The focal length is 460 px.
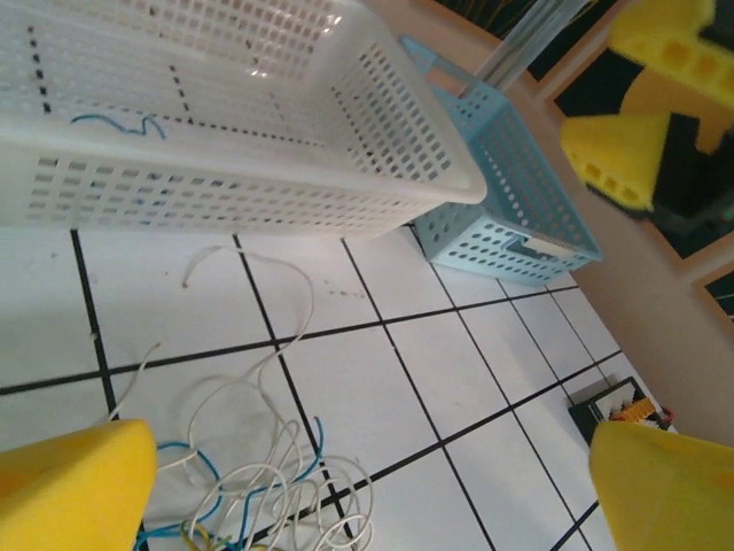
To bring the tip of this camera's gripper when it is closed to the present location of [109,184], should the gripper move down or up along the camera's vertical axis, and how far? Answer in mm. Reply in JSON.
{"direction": "up", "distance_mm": 78}

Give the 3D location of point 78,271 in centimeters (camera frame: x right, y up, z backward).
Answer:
(-15.7, 0.4, -24.6)

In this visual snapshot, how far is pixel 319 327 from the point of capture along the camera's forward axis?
322 millimetres

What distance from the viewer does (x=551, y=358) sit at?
480 mm

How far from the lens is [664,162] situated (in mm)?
249

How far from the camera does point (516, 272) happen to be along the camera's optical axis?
0.498 m

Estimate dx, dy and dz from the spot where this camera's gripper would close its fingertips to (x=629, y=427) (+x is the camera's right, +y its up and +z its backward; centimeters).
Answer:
(4.8, 0.6, 0.9)

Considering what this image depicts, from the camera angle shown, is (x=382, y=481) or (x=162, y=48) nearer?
(x=382, y=481)

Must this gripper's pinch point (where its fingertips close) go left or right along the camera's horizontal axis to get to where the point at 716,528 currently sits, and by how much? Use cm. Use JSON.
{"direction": "right", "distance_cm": 4.8}

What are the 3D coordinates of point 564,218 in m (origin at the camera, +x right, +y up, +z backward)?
(0.239, 0.071, -0.539)

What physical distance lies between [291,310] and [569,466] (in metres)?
0.283

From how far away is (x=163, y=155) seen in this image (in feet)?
0.610

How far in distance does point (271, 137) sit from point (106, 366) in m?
0.259

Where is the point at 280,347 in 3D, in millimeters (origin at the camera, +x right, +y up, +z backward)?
(-55, -45, -295)

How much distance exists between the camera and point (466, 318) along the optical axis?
17.00 inches

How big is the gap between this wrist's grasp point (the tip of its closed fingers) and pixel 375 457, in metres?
0.211

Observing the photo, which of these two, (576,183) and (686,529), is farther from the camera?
(576,183)

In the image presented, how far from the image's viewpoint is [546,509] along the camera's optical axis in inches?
13.71

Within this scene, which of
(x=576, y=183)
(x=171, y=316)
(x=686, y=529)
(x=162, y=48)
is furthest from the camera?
(x=576, y=183)

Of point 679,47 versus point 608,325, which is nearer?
point 679,47

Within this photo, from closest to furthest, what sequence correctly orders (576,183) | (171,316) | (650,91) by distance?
(171,316) < (650,91) < (576,183)

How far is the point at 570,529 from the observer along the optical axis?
1.155 feet

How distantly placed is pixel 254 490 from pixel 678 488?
0.207 meters

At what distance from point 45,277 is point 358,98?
31.7cm

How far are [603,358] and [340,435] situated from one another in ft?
1.342

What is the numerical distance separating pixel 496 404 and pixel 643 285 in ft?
1.268

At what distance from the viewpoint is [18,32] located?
309mm
